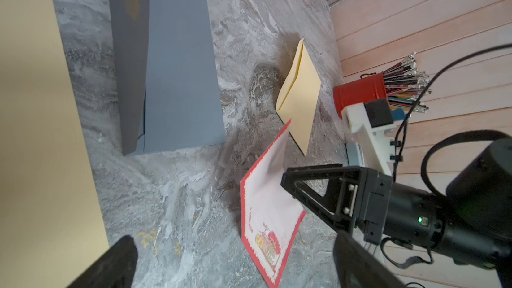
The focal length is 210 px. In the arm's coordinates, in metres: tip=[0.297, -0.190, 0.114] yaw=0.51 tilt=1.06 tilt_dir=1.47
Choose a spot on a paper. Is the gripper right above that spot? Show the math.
Paper: at (299, 92)
Where the gripper would land: (143, 225)
Error right in the picture ≈ 0.272 m
Error up in the picture ≈ 0.203 m
Picture right, in the arm's axes = (cos(yaw), sin(yaw)) = (cos(0.51), sin(0.51)) = (0.873, 0.488)
Picture up, in the arm's axes = (-sin(yaw), cos(yaw)) = (-0.488, 0.873)
Move = error right × picture right + error up × picture up = 0.272 × (0.873, 0.488) + 0.203 × (-0.488, 0.873) = (0.138, 0.310) m
Target = tip + move = (0.297, -0.190) + (0.138, 0.310) = (0.435, 0.120) m
Distance to move = √(0.138² + 0.310²) = 0.339 m
Lined up (within 0.02 m)? 0.339 ≥ 0.02, so no
